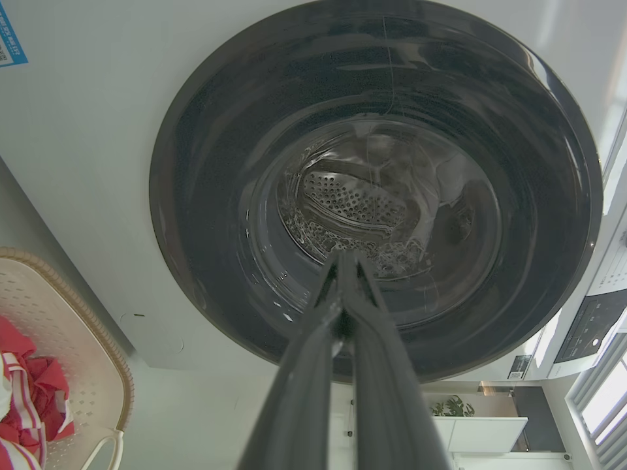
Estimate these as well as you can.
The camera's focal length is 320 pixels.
Work out whether the basket @ x=96, y=365 or the spot at x=82, y=70 is the more distant one.
basket @ x=96, y=365
What's the range from the camera to the spot at x=592, y=186? Measure in centimeters. Just the number.
28.4
Can you measure the basket @ x=96, y=365 to the spot at x=592, y=186? Measure in centimeters. Just the number.
61.7
Compute the depth of the spot at x=90, y=89 in camera coordinates. Measure in centimeters. Just the number.
34.2
Checking: how far is the spot at x=82, y=70 from the spot at x=572, y=262? Measure in centimeters. Just the number.
53.7
